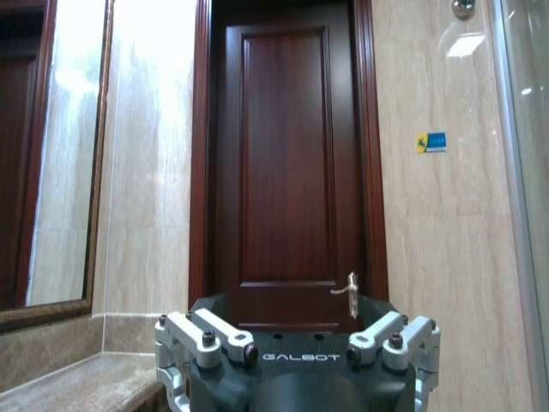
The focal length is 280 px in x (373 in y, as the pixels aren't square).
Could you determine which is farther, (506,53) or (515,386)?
(506,53)

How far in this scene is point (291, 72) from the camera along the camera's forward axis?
134.8 centimetres

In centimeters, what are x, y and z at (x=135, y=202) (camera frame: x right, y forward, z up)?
(-65.1, 122.0, 1.8)

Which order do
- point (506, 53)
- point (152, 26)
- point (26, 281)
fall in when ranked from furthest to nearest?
point (152, 26) > point (506, 53) > point (26, 281)

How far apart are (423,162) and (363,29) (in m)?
0.518

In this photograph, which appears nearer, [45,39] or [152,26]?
[45,39]

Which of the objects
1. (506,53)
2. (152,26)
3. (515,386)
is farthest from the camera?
(152,26)

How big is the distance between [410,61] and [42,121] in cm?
151.3

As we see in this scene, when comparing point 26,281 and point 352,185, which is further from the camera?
point 352,185

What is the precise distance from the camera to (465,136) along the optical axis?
1145mm

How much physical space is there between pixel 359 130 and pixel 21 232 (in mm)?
1258

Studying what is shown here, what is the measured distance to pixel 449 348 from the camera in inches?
40.99

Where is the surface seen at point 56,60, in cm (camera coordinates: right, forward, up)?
(-94.9, 114.6, 46.3)

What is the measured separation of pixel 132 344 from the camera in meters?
1.112

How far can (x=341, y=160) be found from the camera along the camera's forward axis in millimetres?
1268

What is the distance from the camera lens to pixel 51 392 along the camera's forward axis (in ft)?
2.502

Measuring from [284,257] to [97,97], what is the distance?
96.3cm

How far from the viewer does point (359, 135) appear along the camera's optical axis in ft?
3.982

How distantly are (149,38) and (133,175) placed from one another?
517 millimetres

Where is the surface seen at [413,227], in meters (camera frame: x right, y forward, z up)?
(0.536, 1.113, -0.059)

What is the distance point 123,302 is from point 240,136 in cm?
75.0

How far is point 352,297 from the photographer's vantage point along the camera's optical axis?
1.161 meters

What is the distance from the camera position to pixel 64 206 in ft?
3.706
